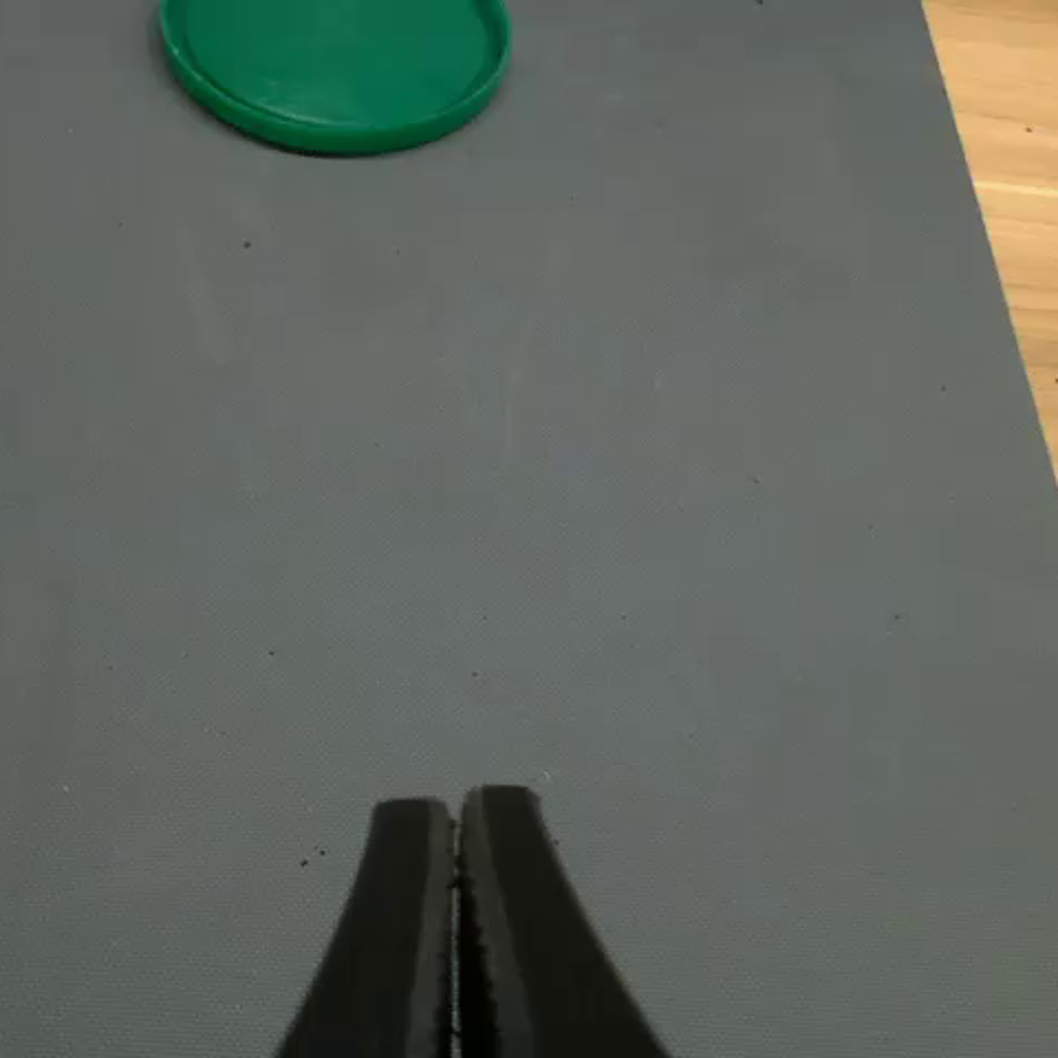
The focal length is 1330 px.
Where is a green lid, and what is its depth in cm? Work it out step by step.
Pixel: (338, 62)
Opposite edges: (175, 78), (503, 78)
Span in pixels = 503 - 175 = 328 px
True span ≈ 7.9 cm
Distance from the camera = focal length · true span / span in pixels = 1330 · 7.9 / 328 = 32.0 cm
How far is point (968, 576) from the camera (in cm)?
27.0
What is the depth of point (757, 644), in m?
0.256
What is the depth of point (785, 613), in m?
0.260
